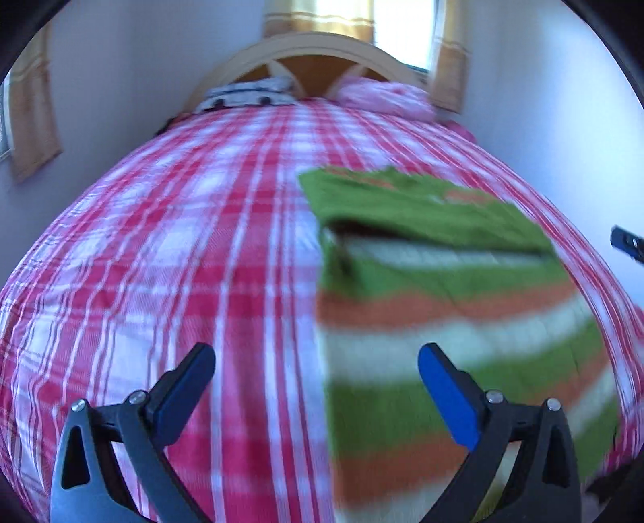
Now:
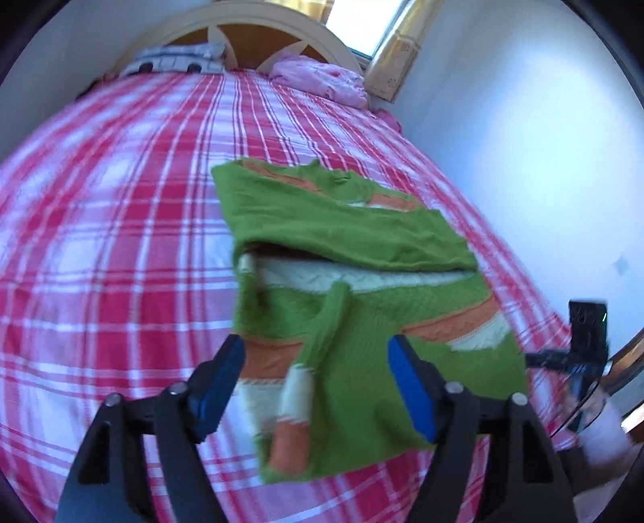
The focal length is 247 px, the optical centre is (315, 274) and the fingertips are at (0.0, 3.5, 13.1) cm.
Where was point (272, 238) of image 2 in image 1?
[354, 218]
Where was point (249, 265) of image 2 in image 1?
[334, 241]
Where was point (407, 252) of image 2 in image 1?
[482, 234]
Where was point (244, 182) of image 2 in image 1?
[327, 183]
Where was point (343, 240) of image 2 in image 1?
[420, 222]
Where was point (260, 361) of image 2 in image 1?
[341, 313]
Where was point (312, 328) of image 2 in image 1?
[391, 291]
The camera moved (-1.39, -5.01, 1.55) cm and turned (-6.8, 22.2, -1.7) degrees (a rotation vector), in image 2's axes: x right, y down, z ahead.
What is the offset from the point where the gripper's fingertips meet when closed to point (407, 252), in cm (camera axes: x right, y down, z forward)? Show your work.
Same point in image 1: (482, 234)
Lens distortion: too large to triangulate
Estimated depth: about 28.1 cm
Right of the camera: about 11.0 cm
Down from the camera: about -2.6 cm
Offset = (right, down, depth) - fingertips = (11.0, -2.6, 28.1) - (0.0, 3.5, 13.1) = (11.0, -6.1, 15.0) cm
Would closing now pinch that exact spot? no
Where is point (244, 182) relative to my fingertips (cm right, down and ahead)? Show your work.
Same point in image 1: (327, 183)
Lens distortion: small
Corrected for the turn = (327, 183) rotated by (6.8, -22.2, 1.7) degrees = (229, 140)
Shift in y = 140 - 182 = -42 px
Pixels from centre = 140 - 274 = -134 px
Depth = (focal length * move down - pixels from centre * move ahead) / shift = (247 * (-5.01) - (-134) * 1.55) / (-42) = (-1237.47 - (-207.7)) / (-42) = -1029.77 / (-42) = 24.5 cm
Right of the camera: about -7.6 cm
Down from the camera: about -9.8 cm
Offset = (right, down, depth) - fingertips = (-7.6, -9.8, 24.5) - (0.0, 3.5, 13.1) = (-7.6, -13.3, 11.4) cm
Would closing now pinch that exact spot? no
